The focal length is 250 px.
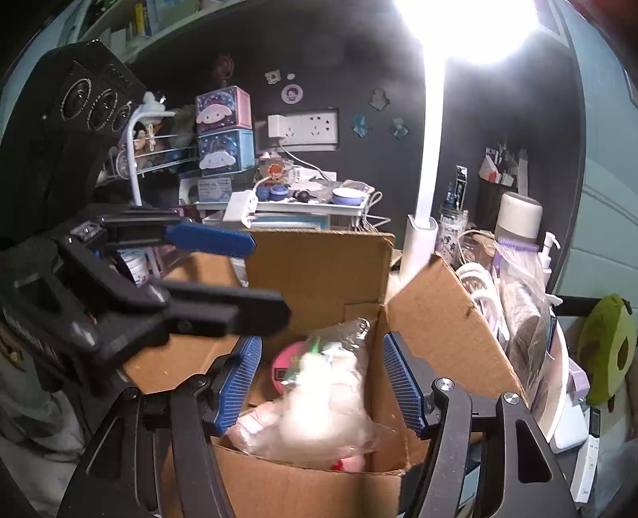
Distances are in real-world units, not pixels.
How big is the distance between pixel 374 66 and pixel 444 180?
0.965 feet

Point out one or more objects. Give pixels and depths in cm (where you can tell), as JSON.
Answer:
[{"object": "open cardboard box", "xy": [319, 271], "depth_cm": 21.4}, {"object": "white lamp post", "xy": [429, 159], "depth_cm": 31.9}, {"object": "green plush", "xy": [606, 351]}, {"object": "white plush toy", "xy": [319, 403]}]

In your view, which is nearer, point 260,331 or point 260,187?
point 260,331

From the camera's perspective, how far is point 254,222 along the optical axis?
0.409 m

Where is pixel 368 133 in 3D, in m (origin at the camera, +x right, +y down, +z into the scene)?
(0.106, -0.296, 0.457)

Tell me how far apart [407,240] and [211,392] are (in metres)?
0.387

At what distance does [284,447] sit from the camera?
12.9cm

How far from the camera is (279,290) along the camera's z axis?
0.231m

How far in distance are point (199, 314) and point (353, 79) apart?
0.549 metres

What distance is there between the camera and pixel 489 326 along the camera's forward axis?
0.110m

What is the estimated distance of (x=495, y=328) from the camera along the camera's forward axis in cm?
11.5

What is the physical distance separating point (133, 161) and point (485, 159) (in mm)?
685

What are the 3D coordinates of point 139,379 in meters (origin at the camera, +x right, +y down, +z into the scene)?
(-0.096, 0.057, 0.096)

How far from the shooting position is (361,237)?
19.2cm

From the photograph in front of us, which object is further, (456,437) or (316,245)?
(316,245)

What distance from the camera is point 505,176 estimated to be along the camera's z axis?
0.360 meters

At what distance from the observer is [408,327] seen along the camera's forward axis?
0.557 ft

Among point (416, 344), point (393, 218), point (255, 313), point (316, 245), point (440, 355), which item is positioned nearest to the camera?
point (255, 313)
